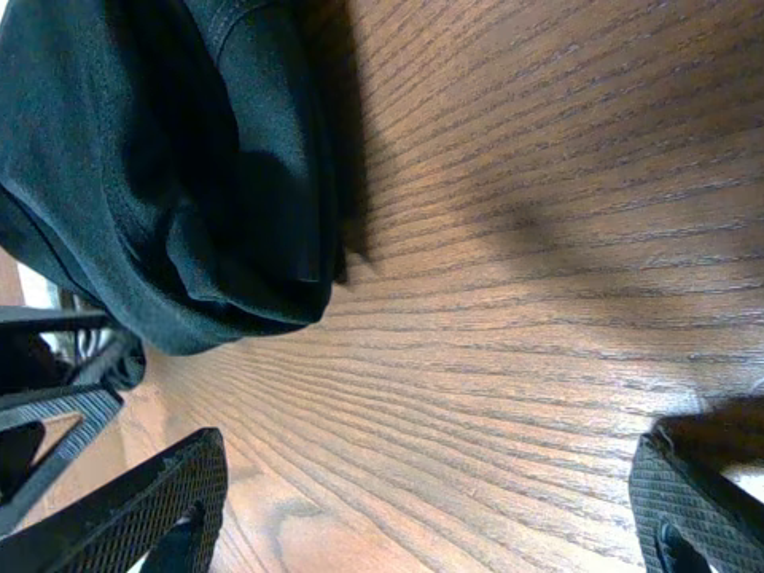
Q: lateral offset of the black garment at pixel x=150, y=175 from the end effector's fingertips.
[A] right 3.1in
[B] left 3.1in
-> B
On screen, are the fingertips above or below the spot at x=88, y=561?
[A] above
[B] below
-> A
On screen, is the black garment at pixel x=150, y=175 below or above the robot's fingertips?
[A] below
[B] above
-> B
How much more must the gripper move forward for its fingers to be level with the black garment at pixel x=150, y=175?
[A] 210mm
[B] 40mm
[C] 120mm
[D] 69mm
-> D
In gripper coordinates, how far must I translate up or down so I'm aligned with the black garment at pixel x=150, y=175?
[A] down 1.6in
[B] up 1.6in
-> B
